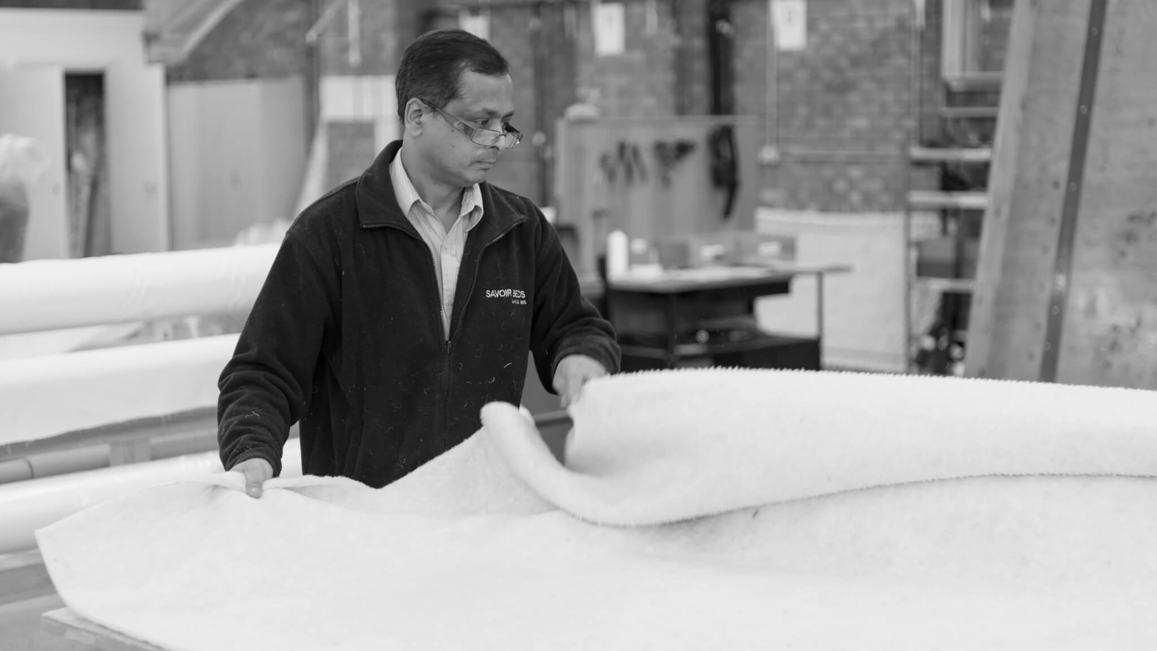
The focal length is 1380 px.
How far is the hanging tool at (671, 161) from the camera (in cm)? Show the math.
Edges: (666, 140), (666, 187)
True size parallel to the image plane ≈ 26.2 cm
Apparent size = 187 − 140 = 47 px
Distance = focal length × true size / apparent size = 1380 × 26.2 / 47 = 769.3 cm
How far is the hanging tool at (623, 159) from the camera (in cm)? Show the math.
Edges: (597, 163), (646, 163)
True size parallel to the image plane ≈ 26.6 cm
Apparent size = 646 − 597 = 49 px
Distance = focal length × true size / apparent size = 1380 × 26.6 / 49 = 749.1 cm
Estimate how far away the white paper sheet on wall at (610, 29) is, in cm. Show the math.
Edges: (607, 3), (608, 56)
True size parallel to the image plane ≈ 36.2 cm
Apparent size = √((608 − 607)² + (56 − 3)²) = 53 px
Distance = focal length × true size / apparent size = 1380 × 36.2 / 53 = 942.6 cm
